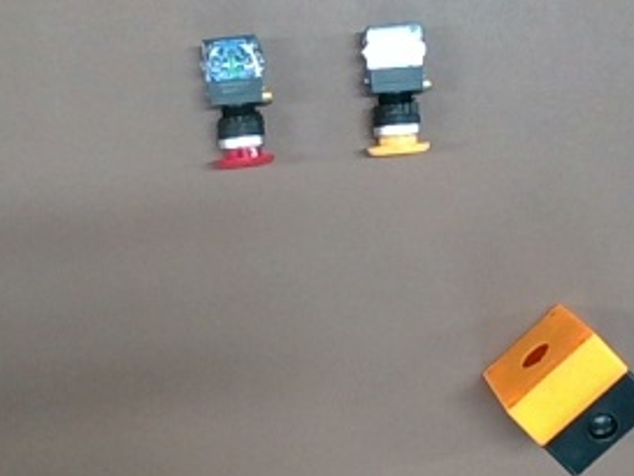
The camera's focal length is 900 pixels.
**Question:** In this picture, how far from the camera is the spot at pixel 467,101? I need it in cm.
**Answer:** About 58.2 centimeters from the camera.

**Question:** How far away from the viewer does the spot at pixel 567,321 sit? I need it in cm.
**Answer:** I'd say 57.8 centimeters.

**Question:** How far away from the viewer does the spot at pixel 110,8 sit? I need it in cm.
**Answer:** Maybe 56.4 centimeters.

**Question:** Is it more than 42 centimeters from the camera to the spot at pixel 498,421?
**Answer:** Yes

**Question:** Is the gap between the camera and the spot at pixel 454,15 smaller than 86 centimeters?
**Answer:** Yes

